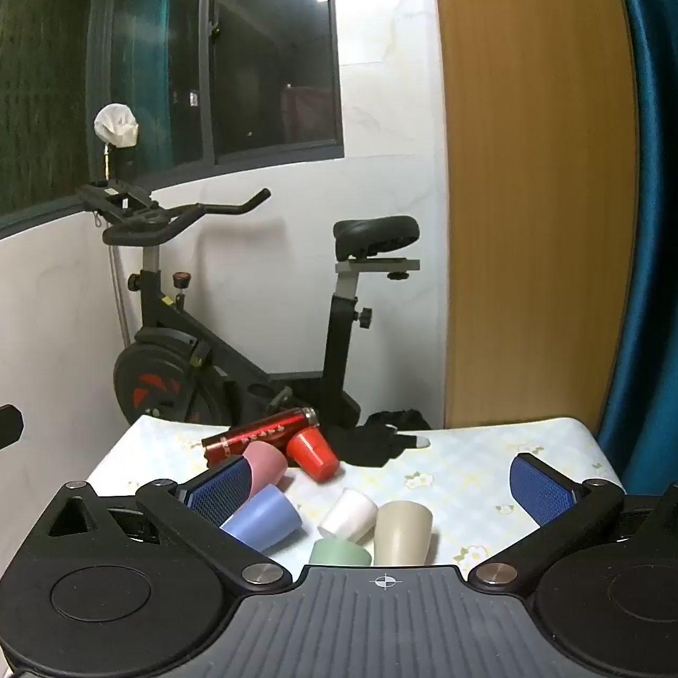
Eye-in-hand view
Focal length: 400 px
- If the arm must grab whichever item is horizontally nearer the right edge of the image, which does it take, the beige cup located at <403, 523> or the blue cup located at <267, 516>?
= the beige cup
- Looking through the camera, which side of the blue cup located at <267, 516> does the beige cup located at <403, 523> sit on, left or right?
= right
